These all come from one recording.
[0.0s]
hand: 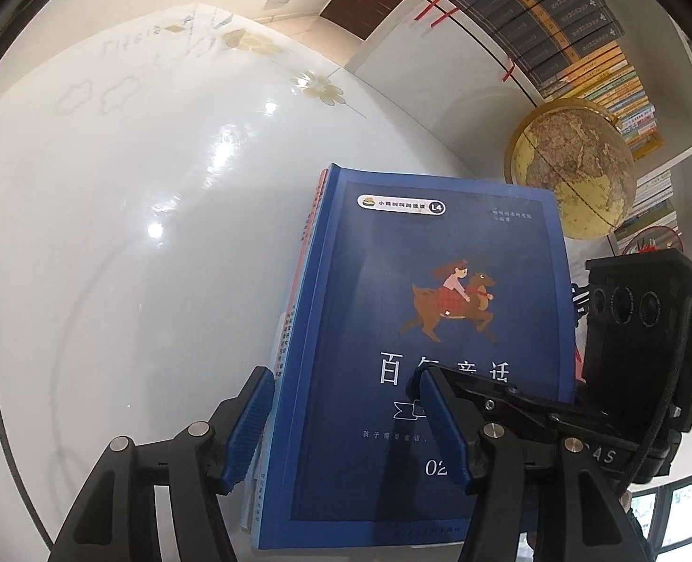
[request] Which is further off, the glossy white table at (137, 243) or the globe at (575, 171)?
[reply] globe
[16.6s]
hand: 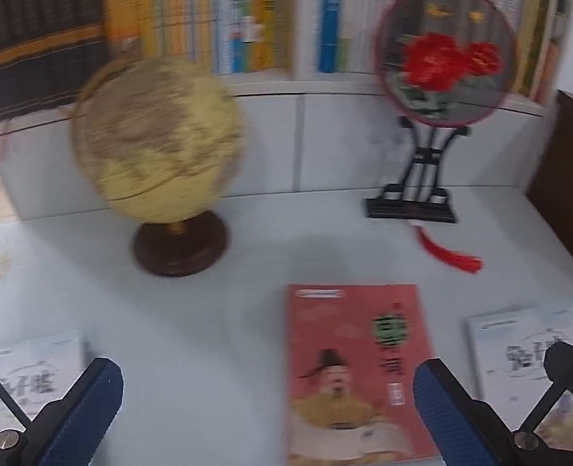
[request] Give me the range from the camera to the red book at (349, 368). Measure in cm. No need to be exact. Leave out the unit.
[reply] 37
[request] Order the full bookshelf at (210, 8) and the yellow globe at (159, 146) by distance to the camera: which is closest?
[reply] yellow globe
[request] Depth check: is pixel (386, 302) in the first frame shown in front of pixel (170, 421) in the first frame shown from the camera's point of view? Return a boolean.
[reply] False
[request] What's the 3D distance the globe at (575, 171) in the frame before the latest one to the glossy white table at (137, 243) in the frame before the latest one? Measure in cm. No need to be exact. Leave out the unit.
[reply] 38
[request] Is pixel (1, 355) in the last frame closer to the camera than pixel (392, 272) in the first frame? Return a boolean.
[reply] False
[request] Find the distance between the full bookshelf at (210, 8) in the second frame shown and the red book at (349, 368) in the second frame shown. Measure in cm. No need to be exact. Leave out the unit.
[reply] 48
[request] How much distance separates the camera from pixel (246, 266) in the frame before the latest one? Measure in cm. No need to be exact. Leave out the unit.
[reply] 15
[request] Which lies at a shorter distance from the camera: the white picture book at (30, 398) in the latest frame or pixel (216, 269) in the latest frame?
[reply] white picture book at (30, 398) in the latest frame
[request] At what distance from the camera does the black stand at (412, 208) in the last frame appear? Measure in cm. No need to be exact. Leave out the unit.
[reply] 56
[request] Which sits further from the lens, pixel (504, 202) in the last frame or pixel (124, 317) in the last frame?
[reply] pixel (504, 202) in the last frame
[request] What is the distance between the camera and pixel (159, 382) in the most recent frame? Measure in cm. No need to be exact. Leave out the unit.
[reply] 35
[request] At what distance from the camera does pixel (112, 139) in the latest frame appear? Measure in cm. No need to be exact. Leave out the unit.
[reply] 31
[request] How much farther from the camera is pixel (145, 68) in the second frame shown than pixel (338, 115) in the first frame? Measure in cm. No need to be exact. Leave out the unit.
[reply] 5
